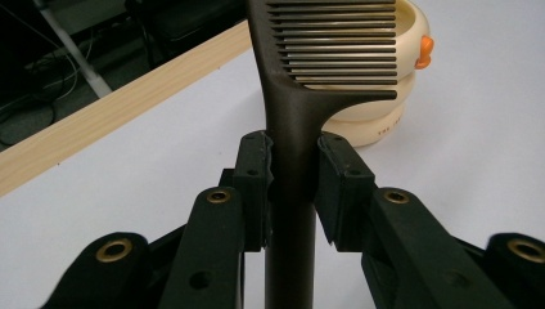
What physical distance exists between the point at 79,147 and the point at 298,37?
1.011ft

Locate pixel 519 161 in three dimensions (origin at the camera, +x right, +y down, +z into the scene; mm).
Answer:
(203, 6, 225)

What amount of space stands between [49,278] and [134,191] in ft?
0.264

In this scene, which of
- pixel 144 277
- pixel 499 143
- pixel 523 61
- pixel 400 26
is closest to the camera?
pixel 144 277

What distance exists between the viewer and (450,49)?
1.064 feet

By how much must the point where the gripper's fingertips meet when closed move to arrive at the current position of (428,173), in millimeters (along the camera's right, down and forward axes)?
(117, 9, 113)

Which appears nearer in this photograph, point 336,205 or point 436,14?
point 336,205

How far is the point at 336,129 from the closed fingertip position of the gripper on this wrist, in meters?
0.123

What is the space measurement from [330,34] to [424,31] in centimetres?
12.0

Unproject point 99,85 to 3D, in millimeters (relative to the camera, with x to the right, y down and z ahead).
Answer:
(-855, -340, 1377)

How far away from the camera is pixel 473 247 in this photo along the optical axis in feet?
0.219

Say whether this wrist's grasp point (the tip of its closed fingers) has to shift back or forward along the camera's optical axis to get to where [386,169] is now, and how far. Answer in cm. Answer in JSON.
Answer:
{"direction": "forward", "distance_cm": 11.8}

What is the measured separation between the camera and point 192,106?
0.993 feet

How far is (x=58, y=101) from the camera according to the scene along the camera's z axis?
1.406 m

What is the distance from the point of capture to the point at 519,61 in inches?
11.88

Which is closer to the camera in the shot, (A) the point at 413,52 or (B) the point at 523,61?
(A) the point at 413,52

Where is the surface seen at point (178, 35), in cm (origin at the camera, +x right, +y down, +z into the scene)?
(-29.6, -37.6, 88.0)

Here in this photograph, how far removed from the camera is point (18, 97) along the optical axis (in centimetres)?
133.4

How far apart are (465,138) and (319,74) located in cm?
20.9

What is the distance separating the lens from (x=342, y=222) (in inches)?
3.12

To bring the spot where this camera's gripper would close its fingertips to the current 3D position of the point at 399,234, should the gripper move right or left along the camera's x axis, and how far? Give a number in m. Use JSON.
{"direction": "right", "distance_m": 0.017}

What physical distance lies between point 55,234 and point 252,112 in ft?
0.645

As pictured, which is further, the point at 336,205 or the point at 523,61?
the point at 523,61

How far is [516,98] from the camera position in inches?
10.56

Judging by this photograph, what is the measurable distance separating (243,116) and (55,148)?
21.9cm

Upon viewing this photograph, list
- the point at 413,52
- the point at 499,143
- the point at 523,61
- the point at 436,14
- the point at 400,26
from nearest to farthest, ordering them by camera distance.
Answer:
the point at 413,52 < the point at 400,26 < the point at 499,143 < the point at 523,61 < the point at 436,14

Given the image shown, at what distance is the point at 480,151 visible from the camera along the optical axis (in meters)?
0.234
